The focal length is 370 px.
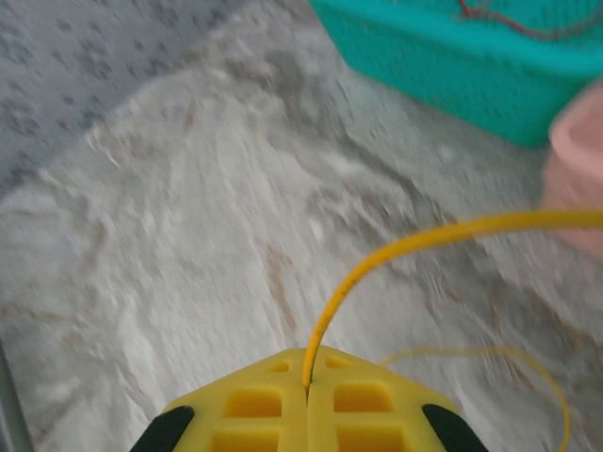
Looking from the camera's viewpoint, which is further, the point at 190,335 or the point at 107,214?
the point at 107,214

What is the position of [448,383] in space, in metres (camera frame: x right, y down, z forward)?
(0.083, 0.089, 0.206)

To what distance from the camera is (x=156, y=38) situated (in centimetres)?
50.0

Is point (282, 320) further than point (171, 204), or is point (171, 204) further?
point (171, 204)

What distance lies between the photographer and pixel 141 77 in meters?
0.515

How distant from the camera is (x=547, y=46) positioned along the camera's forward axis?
0.556 feet

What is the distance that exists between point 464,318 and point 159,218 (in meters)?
0.261

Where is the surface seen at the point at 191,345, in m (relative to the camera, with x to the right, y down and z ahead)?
(-0.080, 0.085, 0.263)

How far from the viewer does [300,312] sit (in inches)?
9.94

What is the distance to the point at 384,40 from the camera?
0.827 ft

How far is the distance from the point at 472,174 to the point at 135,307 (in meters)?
0.279

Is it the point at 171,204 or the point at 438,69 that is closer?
the point at 438,69

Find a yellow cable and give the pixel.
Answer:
(395, 249)

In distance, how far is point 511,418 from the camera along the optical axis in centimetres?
19.0

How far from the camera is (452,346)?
0.215 m

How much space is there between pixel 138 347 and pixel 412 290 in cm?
20.4

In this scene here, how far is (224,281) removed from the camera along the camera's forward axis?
0.282 meters

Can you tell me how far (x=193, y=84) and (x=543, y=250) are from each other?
15.21 inches
